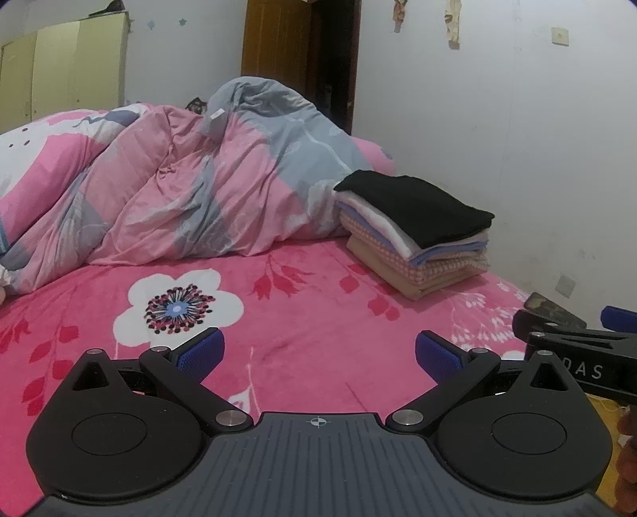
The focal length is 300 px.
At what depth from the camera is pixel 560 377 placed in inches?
2.47

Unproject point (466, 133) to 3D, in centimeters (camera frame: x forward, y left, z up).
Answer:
(123.8, -72.5, 63.4)

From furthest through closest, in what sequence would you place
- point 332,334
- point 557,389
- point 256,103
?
point 256,103 → point 332,334 → point 557,389

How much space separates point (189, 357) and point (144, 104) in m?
0.92

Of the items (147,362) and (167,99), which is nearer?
(147,362)

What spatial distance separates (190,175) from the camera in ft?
2.15

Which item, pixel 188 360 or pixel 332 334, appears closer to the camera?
pixel 188 360

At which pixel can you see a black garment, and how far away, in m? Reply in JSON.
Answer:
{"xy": [414, 205], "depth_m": 0.515}

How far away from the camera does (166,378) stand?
73 millimetres

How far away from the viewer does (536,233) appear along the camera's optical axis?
104.6cm

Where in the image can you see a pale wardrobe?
(59, 76)

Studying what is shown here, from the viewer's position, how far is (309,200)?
0.67 metres

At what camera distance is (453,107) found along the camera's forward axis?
49.41 inches

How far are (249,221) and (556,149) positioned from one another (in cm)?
120.1

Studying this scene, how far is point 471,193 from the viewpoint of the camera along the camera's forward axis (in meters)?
1.31

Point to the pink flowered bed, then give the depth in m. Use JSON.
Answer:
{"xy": [302, 302], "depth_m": 0.508}

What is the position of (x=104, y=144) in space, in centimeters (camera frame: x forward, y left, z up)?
(58.0, 55.5, 30.5)

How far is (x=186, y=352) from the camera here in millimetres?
102

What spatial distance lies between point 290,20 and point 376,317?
260.9cm

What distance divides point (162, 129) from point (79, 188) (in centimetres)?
26.9
